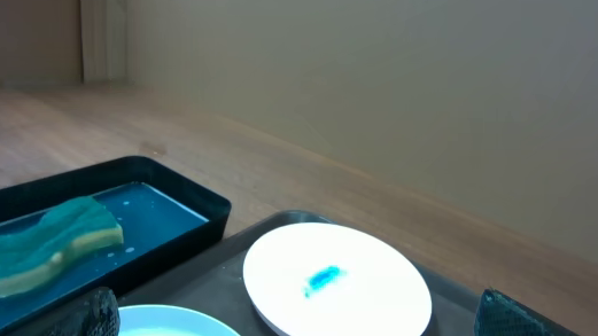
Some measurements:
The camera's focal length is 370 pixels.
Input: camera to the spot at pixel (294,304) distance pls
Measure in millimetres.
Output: Looks like 343 millimetres.
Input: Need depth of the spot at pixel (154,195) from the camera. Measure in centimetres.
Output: Roughly 47.3 centimetres.
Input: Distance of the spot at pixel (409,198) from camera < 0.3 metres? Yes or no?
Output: no
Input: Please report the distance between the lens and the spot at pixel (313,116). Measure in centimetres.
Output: I'd say 71.4 centimetres.
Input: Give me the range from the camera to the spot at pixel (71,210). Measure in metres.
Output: Its depth is about 0.377 metres.
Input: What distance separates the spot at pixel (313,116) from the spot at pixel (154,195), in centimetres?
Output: Around 34.8 centimetres, point to point.
